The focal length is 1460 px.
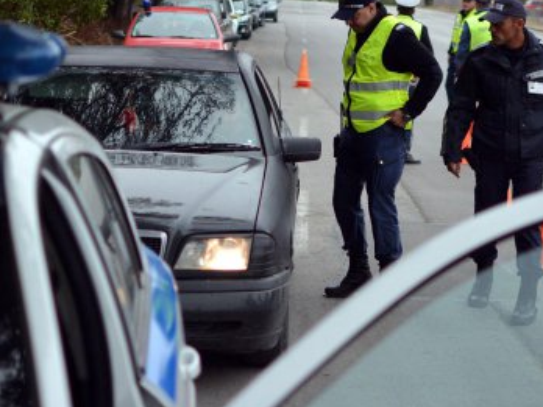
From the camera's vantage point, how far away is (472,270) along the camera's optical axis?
262cm

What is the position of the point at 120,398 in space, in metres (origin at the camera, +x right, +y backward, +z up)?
(-0.31, -3.04, -0.40)

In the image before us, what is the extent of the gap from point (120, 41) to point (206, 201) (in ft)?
58.3

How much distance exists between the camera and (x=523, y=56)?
25.2 ft

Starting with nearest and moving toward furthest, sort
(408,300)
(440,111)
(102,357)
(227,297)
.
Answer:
(408,300) < (102,357) < (227,297) < (440,111)

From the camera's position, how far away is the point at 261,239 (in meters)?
6.74

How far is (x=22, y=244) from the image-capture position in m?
2.65

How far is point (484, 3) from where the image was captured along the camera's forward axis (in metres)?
17.1

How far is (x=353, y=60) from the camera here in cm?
888

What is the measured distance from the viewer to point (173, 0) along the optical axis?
30402 millimetres

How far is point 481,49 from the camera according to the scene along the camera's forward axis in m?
7.83

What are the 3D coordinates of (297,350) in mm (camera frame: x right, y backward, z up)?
(42, -2355, -236)

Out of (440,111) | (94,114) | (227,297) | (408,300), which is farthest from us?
(440,111)

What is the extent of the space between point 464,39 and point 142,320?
1268 cm

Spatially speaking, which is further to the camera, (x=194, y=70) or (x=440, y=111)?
(x=440, y=111)

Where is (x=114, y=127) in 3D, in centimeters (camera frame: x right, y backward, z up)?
(-83, -777, 41)

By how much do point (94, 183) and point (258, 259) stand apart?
3.03m

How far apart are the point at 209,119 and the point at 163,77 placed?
1.20 feet

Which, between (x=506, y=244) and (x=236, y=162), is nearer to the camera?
(x=506, y=244)

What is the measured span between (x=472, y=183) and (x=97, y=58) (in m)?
7.19

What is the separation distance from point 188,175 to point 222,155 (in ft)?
1.60

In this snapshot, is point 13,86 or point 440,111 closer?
point 13,86

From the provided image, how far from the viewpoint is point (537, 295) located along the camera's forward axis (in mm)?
2845
